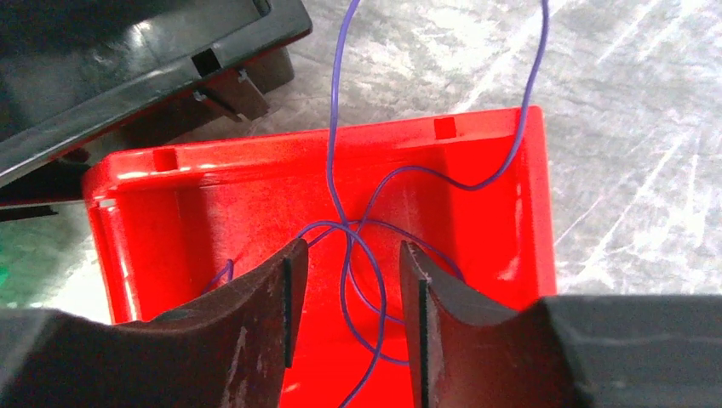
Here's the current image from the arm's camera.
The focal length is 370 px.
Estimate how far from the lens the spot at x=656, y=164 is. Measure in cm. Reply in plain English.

From the lens, the spot at x=656, y=164 is about 21.5 cm away.

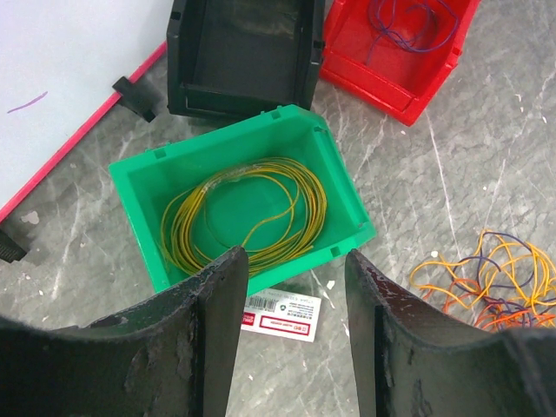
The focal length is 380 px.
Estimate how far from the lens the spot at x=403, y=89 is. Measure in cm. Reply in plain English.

From the lens, the spot at x=403, y=89 is about 34.6 cm away.

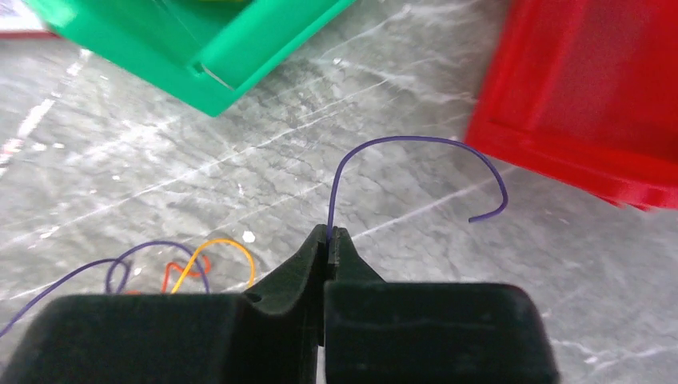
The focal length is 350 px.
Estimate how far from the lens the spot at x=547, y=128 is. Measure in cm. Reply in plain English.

From the lens, the spot at x=547, y=128 is about 20.4 cm away.

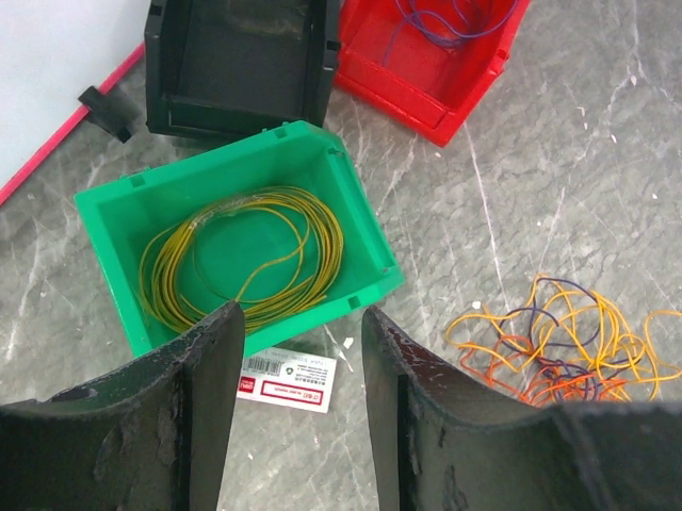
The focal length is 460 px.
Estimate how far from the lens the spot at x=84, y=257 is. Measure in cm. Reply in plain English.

From the lens, the spot at x=84, y=257 is about 31.3 cm away.

